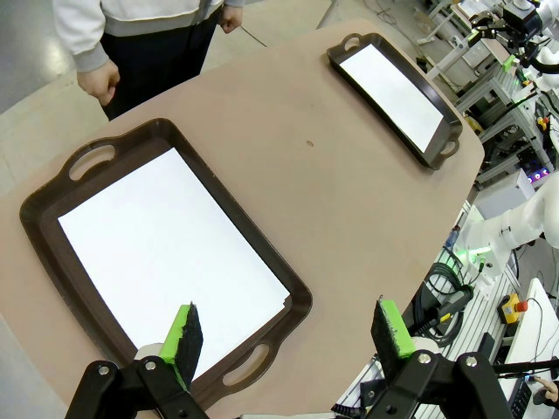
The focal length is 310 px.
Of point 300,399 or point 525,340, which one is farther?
point 525,340

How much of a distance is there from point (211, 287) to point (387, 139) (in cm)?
51.5

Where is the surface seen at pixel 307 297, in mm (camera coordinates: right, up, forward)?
(36, -115, 472)

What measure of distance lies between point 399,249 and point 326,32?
609 millimetres

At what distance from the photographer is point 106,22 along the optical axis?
0.439 m

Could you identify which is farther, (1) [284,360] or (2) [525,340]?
(2) [525,340]

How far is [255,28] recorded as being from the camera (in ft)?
6.514

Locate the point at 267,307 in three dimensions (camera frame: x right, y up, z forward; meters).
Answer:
(-0.026, -0.130, 0.464)

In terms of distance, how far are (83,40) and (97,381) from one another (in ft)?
1.775

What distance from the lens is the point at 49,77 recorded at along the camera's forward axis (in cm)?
134.2

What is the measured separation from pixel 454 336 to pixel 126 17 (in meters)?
1.104

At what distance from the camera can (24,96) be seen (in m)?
1.249

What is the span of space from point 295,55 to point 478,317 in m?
0.945

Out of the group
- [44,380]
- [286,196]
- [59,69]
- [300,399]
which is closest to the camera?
[44,380]

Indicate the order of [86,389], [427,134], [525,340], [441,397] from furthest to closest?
[525,340] > [427,134] > [441,397] > [86,389]

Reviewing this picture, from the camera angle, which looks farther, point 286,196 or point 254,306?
point 286,196

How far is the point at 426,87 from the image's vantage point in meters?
0.817

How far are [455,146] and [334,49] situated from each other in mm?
414

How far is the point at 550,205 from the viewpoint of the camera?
0.608 meters

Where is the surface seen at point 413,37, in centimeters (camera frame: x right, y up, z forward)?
(149.0, 213.7, 299.0)

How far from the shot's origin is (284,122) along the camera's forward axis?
0.590m

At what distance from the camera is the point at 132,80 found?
23.31 inches

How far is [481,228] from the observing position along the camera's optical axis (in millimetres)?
853
